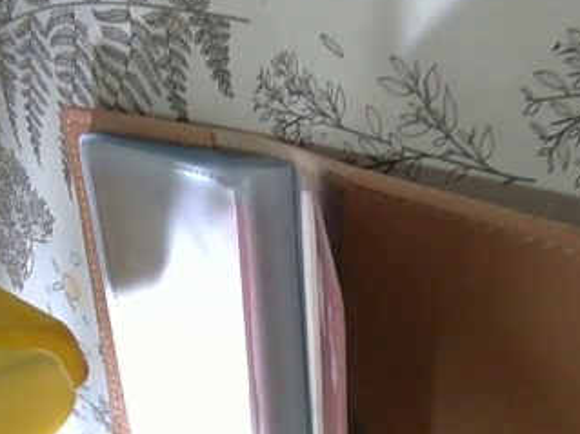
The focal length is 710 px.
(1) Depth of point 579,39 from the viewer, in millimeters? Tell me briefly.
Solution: The depth of point 579,39 is 91mm.
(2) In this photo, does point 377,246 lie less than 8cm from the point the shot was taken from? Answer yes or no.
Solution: no
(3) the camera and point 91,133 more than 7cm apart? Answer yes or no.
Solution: yes
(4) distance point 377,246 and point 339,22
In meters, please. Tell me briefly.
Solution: The 3D distance between point 377,246 and point 339,22 comes to 0.038m.
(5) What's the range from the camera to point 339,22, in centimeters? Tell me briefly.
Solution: Measured from the camera, point 339,22 is 12.0cm away.
